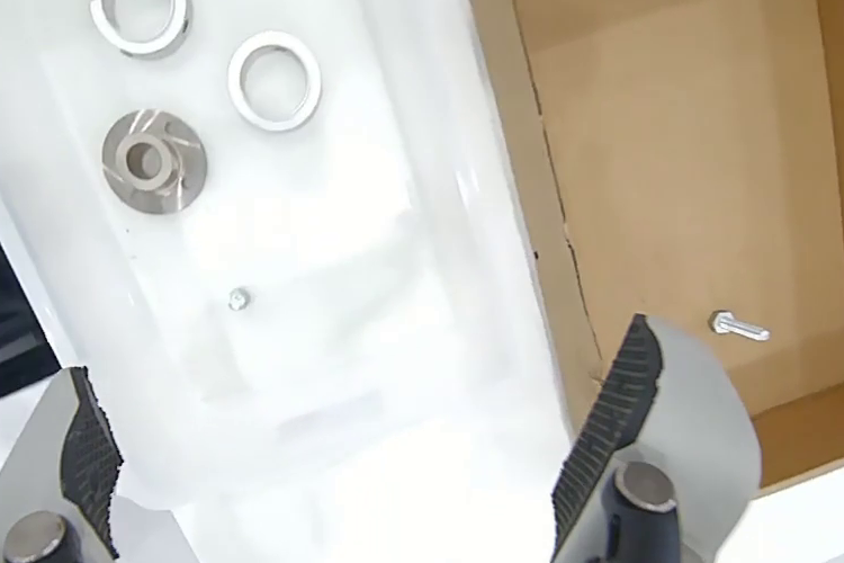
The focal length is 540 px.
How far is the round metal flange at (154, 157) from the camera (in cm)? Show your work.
True size ≈ 5.5 cm
Edges: (154, 109), (154, 213)
Size in the image = 213 − 109 = 104 px
Depth = focal length × true size / size in the image = 540 × 5.5 / 104 = 28.6 cm
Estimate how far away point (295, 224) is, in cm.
31.6
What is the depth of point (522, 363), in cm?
35.2
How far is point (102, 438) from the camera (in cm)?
10.9
